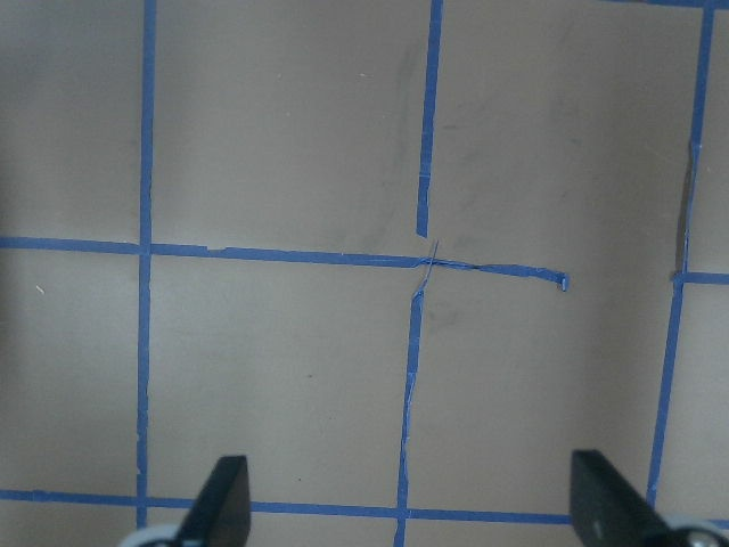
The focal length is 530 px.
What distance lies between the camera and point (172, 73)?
0.456m

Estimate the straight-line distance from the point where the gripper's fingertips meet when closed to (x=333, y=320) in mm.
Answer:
325

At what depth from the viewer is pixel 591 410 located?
49.5 centimetres

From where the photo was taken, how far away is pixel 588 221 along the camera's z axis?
1.558 feet

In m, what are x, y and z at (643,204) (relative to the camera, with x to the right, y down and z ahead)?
(0.249, -0.064, 0.474)

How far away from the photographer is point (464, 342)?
48.6 cm

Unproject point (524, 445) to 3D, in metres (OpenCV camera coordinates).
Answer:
(0.149, 0.160, 0.498)

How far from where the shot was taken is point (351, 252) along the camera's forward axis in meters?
0.475

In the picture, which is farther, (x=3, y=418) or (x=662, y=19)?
(x=3, y=418)

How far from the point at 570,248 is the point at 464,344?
0.423 ft

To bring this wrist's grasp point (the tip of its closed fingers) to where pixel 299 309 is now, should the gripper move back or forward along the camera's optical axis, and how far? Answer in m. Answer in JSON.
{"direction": "forward", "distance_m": 0.320}

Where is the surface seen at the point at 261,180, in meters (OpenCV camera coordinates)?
(-0.092, -0.084, 0.467)

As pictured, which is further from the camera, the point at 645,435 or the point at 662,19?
the point at 645,435

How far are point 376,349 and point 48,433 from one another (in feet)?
1.033

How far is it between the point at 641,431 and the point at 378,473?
252mm

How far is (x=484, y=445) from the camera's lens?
497 mm

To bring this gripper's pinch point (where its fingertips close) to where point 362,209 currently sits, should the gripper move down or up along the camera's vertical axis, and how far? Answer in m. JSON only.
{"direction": "up", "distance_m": 0.117}

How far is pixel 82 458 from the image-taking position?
0.493 meters

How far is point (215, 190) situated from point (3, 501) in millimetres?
358

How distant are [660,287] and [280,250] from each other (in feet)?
1.139

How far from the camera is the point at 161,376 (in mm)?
485

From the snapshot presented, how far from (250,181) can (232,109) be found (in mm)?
63

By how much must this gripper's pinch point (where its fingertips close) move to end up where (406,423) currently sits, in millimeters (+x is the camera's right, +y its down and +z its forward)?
(25, 80, 333)

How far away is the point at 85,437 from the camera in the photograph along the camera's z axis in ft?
1.608
